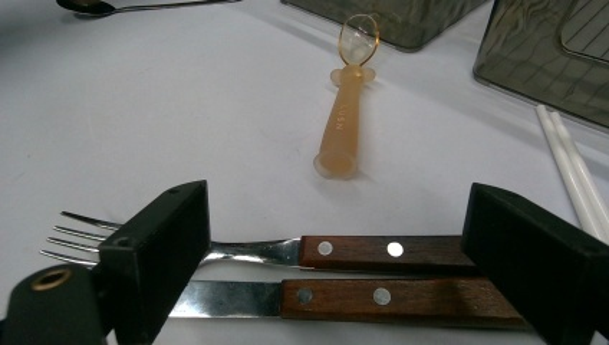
How far does the point at 501,72 lie from the point of view of this shot?

17.3 cm

How much distance lies between the point at 48,16 and the point at 155,141, point to point?

28.1 cm

Estimate how far the point at 428,256 lies from the point at 208,89 in the physical scene.

17.1 cm

Tell me the distance between the point at 40,233 and the point at 501,72.

25.7 cm

How far off is the point at 48,16 from whoever took this picture?

33.4 cm

Depth reading at the point at 208,89?

21.3 cm

